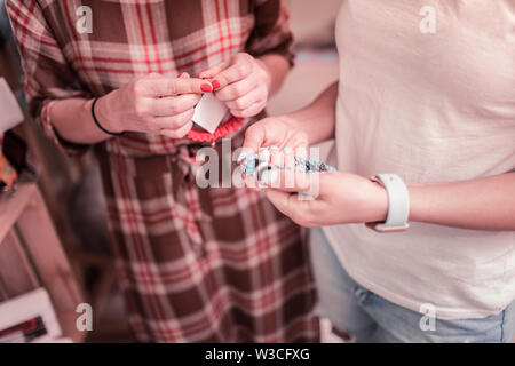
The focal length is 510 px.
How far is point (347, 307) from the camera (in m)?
0.781
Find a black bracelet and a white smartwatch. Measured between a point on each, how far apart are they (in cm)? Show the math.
Black bracelet: at (98, 124), depth ~ 65.6 cm
White smartwatch: at (393, 204), depth ~ 55.9 cm
Offset across the image ~ 36.5 cm
Depth offset = 65.6 - 55.9 = 9.7 cm
Total distance = sqrt(offset across the image**2 + depth offset**2) = sqrt(36.5**2 + 9.7**2) = 37.8 cm
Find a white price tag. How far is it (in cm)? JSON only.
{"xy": [210, 112], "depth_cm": 63.0}
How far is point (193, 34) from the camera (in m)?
0.652
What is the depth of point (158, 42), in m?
0.649
